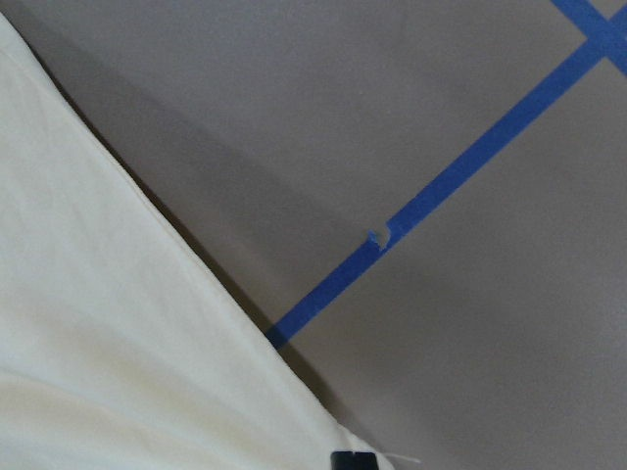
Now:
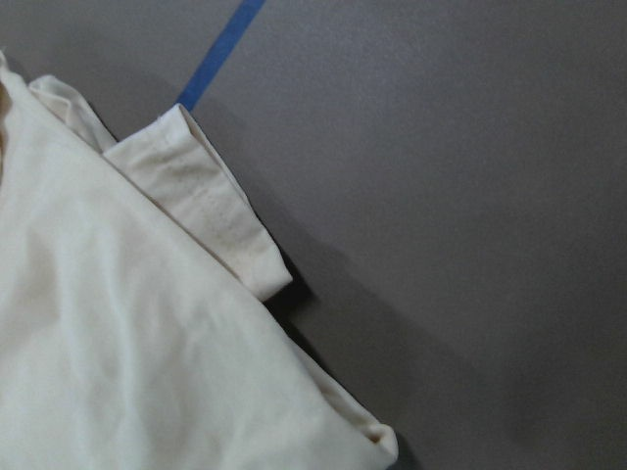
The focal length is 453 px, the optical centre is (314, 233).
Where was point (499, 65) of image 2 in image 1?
out of view
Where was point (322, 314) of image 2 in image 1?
out of view
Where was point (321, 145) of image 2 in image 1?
out of view
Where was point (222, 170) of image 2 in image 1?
out of view
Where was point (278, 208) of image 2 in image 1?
out of view
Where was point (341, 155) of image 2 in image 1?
out of view
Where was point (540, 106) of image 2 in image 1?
out of view
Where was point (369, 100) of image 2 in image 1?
out of view
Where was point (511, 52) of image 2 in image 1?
out of view
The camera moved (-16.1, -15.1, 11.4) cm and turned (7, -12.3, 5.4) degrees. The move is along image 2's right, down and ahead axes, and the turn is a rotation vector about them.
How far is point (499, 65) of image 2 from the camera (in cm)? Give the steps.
Same point in image 1: out of view, so can't triangulate
Estimated depth ≈ 15.9 cm
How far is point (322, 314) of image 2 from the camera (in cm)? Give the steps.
Same point in image 1: out of view, so can't triangulate
Estimated depth ≈ 18.0 cm
